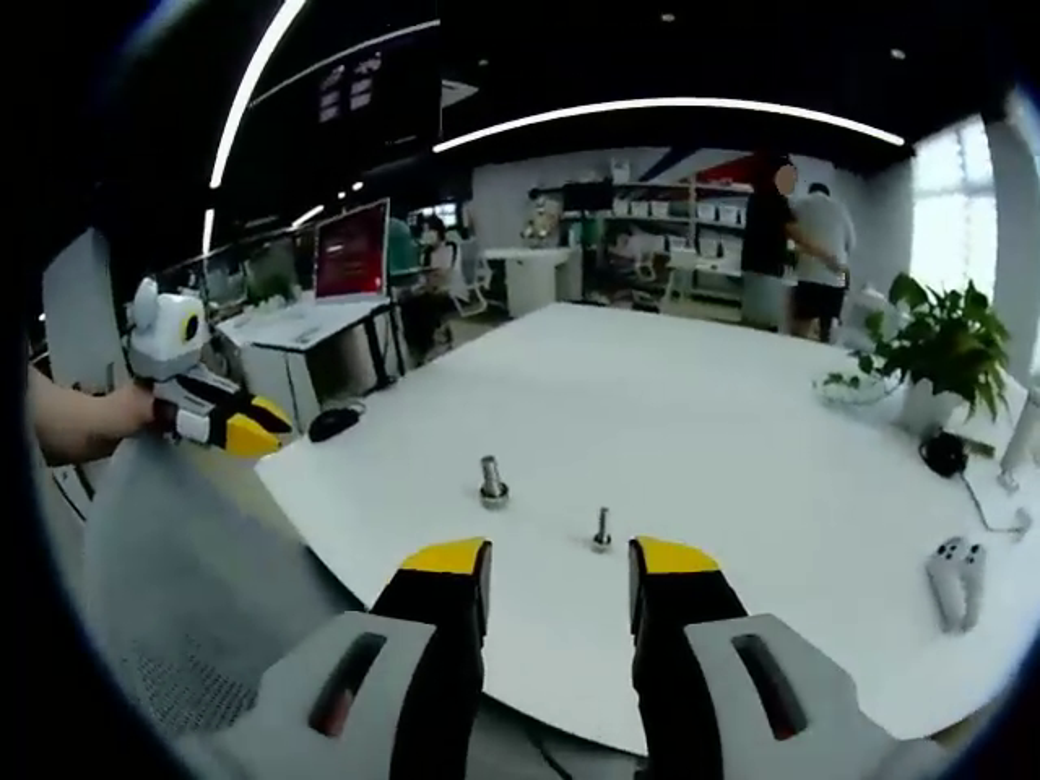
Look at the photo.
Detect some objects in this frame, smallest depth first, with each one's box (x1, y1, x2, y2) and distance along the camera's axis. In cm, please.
silver metal bolt: [592, 507, 611, 552], 32.7 cm
silver metal bolt: [479, 455, 509, 509], 38.9 cm
white desk: [257, 306, 1040, 752], 52.9 cm
black computer mouse: [307, 408, 361, 444], 54.7 cm
white desk: [218, 294, 405, 432], 59.2 cm
red computer monitor: [315, 200, 390, 301], 71.5 cm
white desk: [666, 249, 798, 296], 260.7 cm
white desk: [483, 247, 582, 318], 346.0 cm

